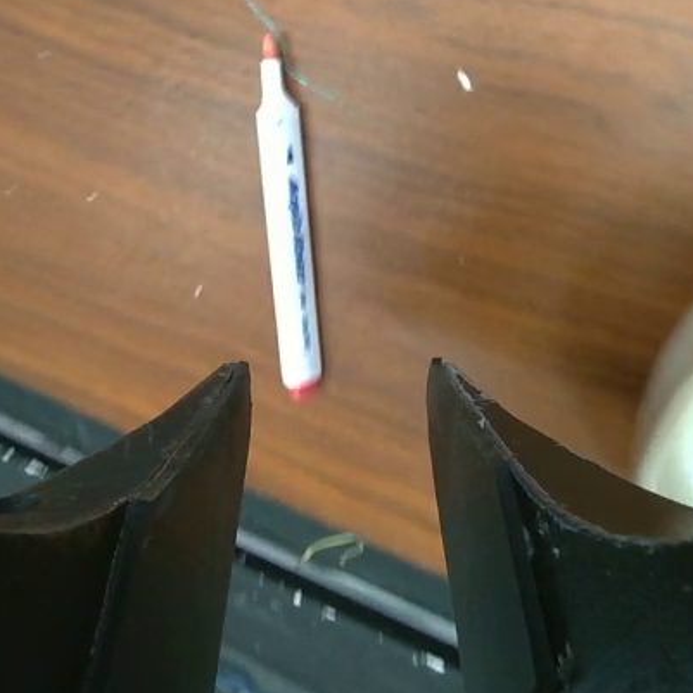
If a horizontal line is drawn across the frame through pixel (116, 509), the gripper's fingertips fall above it.
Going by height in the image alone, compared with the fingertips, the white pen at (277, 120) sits higher.
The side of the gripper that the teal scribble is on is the left.
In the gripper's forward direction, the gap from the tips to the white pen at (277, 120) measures 3 inches.
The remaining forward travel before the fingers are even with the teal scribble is 4 inches.
